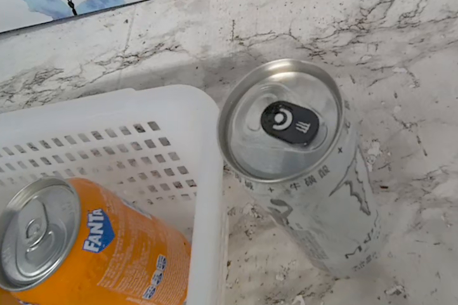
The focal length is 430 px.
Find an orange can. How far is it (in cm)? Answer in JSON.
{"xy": [89, 257], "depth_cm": 20.9}
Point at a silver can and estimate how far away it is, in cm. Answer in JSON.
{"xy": [288, 132], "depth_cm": 17.0}
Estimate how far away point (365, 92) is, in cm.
33.6
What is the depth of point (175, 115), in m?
0.26
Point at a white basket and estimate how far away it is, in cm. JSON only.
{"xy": [136, 140], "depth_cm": 27.6}
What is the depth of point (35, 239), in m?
0.21
